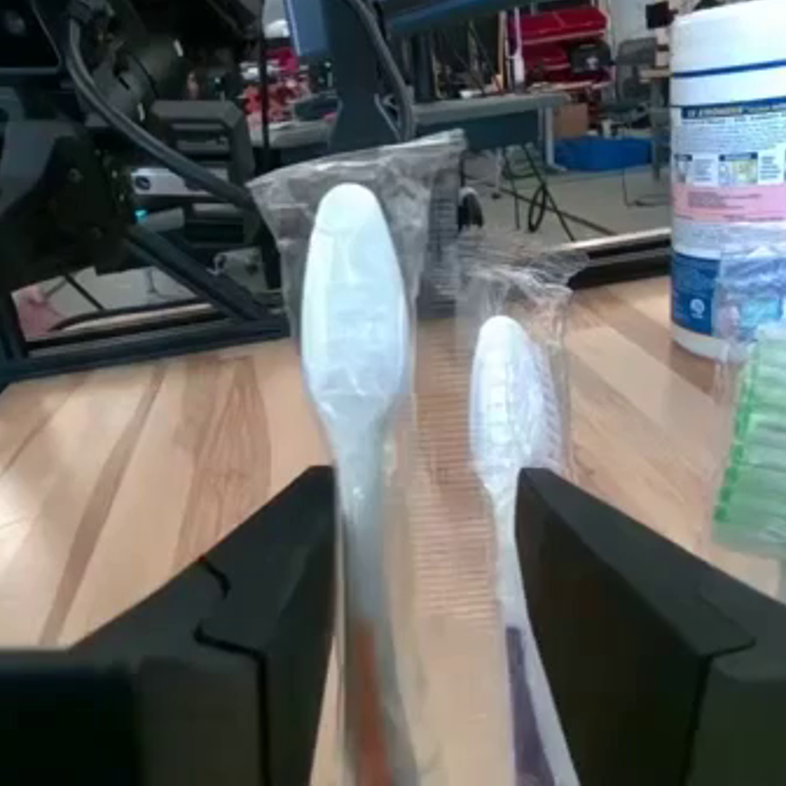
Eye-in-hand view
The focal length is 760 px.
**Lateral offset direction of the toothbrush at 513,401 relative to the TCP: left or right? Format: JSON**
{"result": "right"}

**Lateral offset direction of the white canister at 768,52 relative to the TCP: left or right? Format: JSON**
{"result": "right"}

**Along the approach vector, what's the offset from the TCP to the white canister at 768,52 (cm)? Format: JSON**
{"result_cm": 36.0}

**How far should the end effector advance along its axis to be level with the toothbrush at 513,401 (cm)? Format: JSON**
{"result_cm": 1.2}

